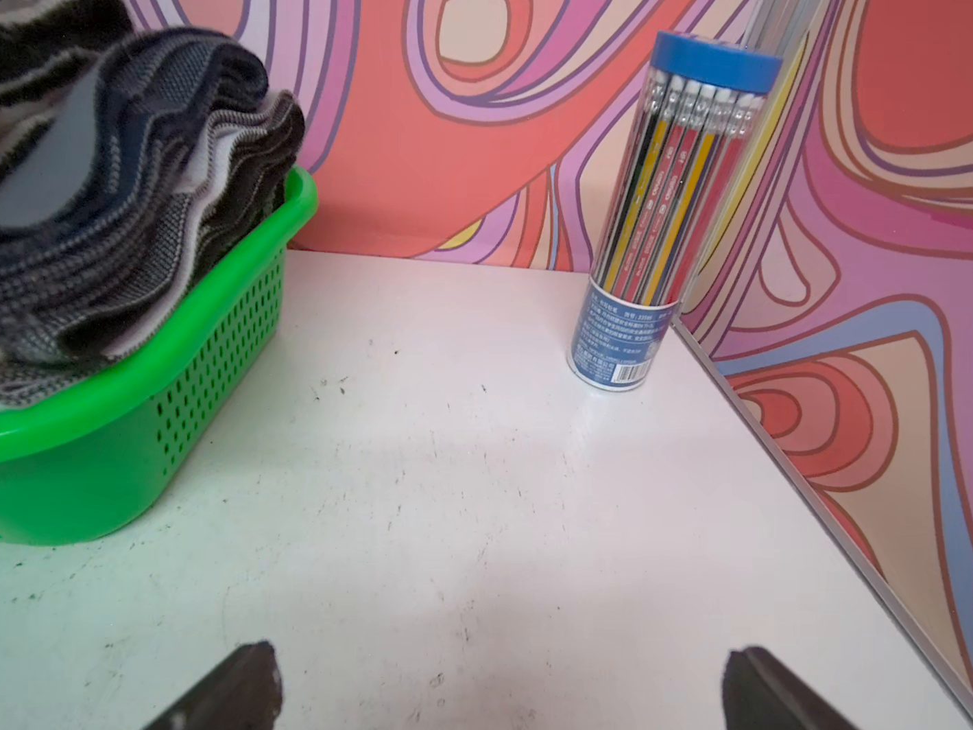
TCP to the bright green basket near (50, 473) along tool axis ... 2.8 in.
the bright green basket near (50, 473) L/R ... Left.
